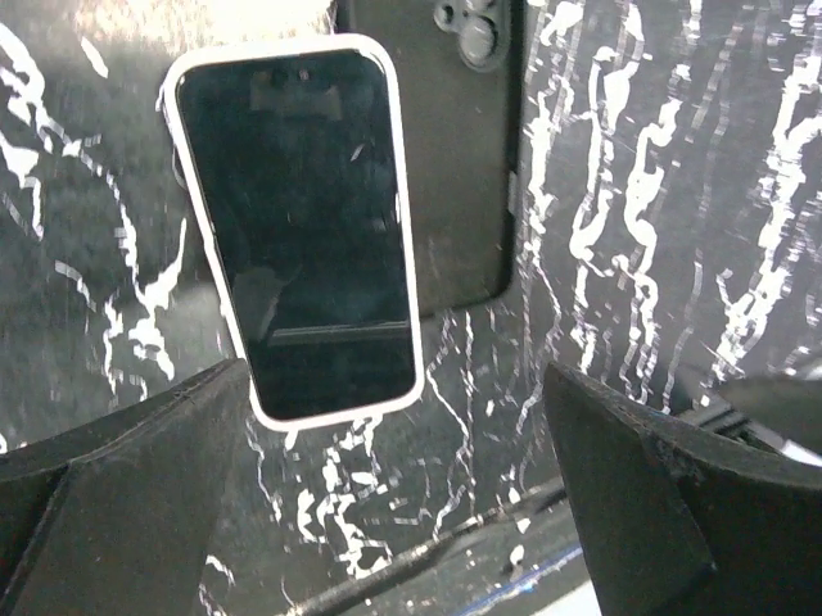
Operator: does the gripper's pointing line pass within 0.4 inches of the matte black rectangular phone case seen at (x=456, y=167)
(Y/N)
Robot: N.
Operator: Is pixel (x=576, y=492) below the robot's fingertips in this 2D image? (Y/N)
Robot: Y.
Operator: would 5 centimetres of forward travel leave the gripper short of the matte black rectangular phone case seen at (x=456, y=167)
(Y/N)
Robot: Y.
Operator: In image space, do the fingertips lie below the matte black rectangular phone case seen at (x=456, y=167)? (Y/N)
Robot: Y.
